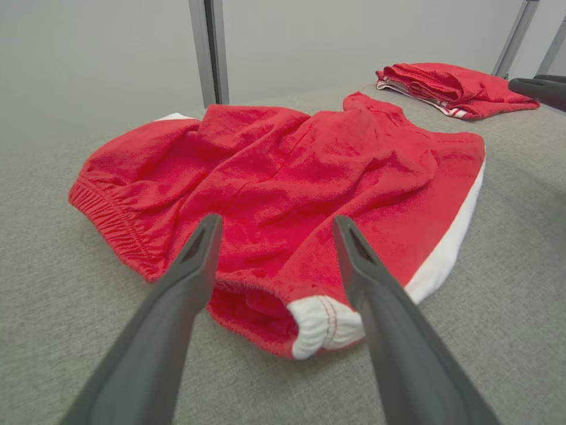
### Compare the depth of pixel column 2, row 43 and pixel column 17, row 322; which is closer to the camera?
pixel column 17, row 322

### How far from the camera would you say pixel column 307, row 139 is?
roughly 217mm

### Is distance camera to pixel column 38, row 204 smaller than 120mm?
no

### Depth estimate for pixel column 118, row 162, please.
roughly 201mm

